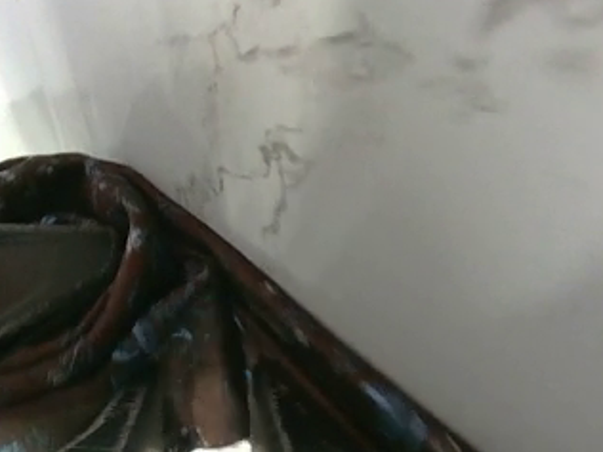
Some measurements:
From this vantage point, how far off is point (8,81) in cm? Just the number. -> 19.2
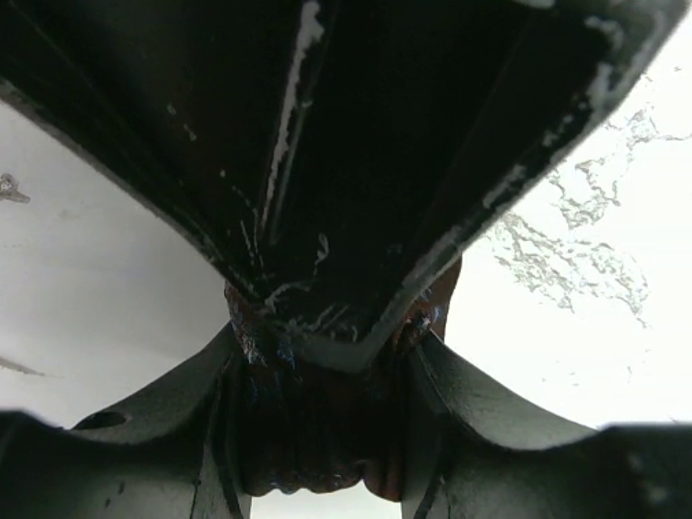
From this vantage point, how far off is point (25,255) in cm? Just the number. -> 15.1
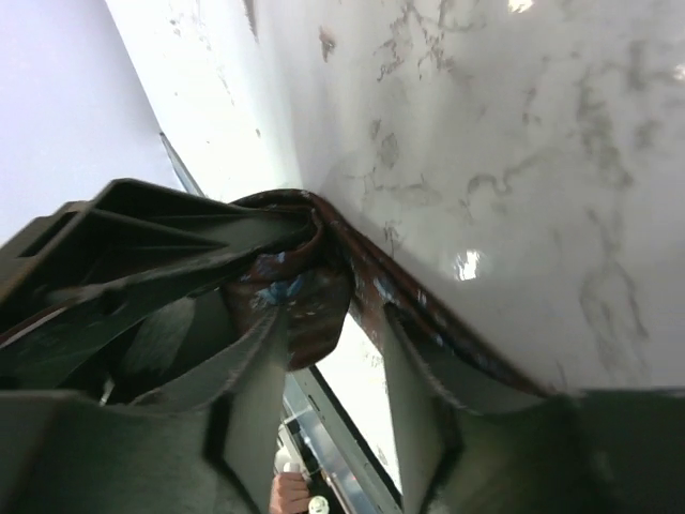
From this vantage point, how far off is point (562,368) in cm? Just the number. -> 8.9
